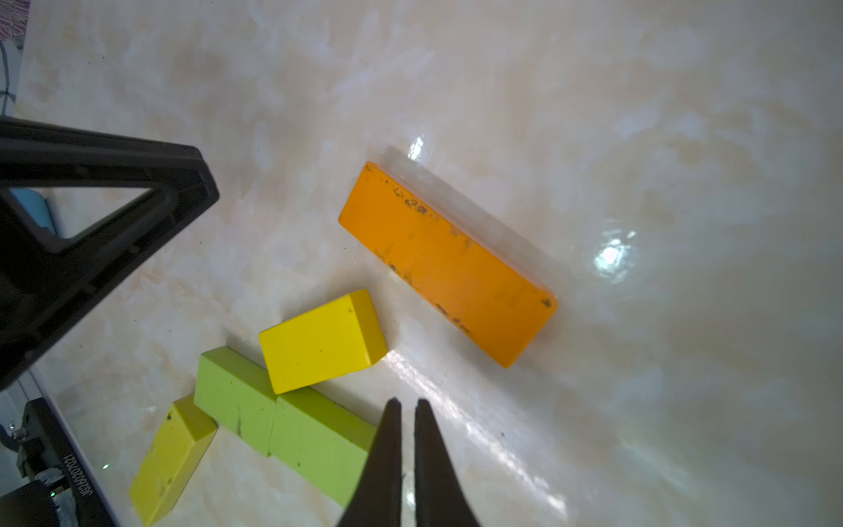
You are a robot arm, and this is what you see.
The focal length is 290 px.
Please, the length of the orange block @ x=498, y=308 in cm? Use a full sentence.

In the real world, the longest dimension of the orange block @ x=498, y=308 is about 8.8 centimeters.

is the orange block @ x=498, y=308 thinner than 5.9 centimeters across
Yes or no?

Yes

Estimate how far from the lens the short yellow block @ x=329, y=343 is. (Unit: cm) Use a full sentence.

From where the picture was taken, the short yellow block @ x=329, y=343 is about 13.2 centimeters away.

Distance between the orange block @ x=498, y=308 and the short yellow block @ x=329, y=343 please
(Unit: cm) Use a full sentence.

As the crow flies, the orange block @ x=498, y=308 to the short yellow block @ x=329, y=343 is 7.6 centimeters.

